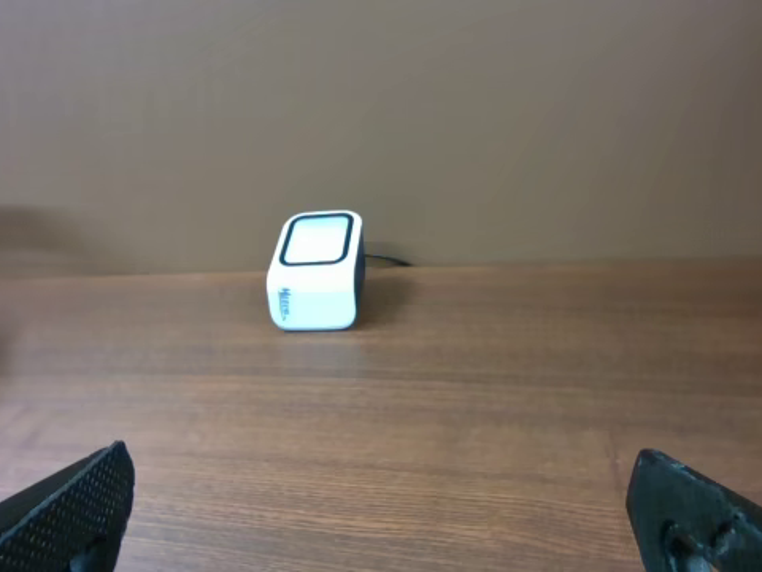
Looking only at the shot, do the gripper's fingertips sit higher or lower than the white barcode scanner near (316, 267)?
In the shot, the gripper's fingertips appear lower than the white barcode scanner near (316, 267).
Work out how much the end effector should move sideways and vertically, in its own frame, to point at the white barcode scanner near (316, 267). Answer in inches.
Move the gripper 2.6 in left and 5.0 in down.
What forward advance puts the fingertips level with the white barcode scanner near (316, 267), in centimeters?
About 39.9 cm along the axis.
